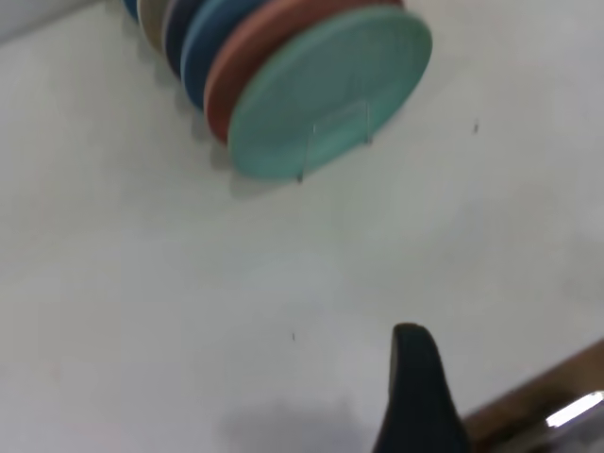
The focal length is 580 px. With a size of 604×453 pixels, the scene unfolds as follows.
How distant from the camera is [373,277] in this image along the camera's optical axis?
55.2 centimetres

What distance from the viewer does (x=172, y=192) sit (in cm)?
57.4

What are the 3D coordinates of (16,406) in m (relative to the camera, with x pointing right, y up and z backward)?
(-0.259, -0.154, -0.518)

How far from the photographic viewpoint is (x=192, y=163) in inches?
22.94

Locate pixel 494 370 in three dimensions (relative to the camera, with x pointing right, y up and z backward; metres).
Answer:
(0.169, -0.125, -0.530)

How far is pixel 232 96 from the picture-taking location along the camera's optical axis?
0.470 m

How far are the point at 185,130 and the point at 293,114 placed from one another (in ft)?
0.470

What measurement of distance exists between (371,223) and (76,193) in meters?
0.291

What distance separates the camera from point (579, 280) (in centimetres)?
55.3

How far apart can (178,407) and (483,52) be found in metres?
0.470

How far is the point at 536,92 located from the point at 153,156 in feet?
1.310

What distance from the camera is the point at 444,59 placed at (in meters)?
0.615

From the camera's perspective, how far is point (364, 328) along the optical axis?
53.9cm

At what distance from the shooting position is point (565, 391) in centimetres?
52.4

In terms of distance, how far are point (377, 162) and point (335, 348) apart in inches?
7.51

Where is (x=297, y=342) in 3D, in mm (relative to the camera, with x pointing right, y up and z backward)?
(-10, -101, -535)

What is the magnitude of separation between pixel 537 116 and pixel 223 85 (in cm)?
33.5

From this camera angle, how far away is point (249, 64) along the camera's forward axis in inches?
17.67
